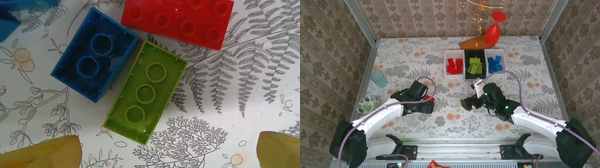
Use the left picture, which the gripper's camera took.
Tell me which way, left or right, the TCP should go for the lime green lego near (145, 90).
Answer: left
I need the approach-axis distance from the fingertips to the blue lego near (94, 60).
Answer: about 4.5 centimeters
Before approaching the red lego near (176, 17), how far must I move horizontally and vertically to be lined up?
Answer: right by 0.5 centimeters, then up by 4.8 centimeters
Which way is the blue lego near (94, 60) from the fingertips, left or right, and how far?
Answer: left by 4.6 centimeters
